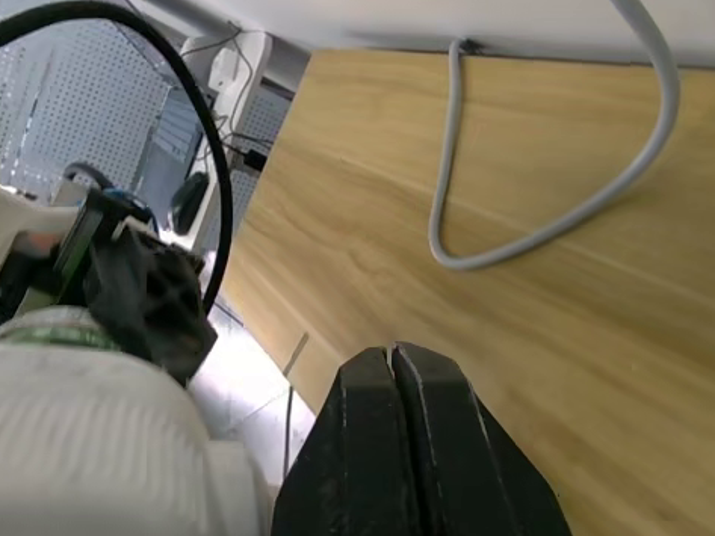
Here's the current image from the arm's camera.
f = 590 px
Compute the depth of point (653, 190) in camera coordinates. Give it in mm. 290 millimeters
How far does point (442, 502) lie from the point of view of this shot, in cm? 6.0 centimeters
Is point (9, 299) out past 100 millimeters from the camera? yes
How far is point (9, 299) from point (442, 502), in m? 0.151 meters
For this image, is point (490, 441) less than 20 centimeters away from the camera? yes
